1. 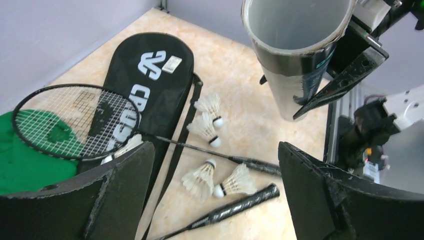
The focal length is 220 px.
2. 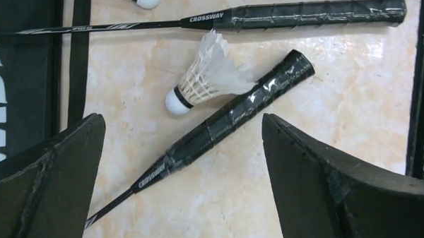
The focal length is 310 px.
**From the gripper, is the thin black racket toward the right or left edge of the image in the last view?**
right

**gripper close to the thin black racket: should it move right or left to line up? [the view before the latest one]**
left

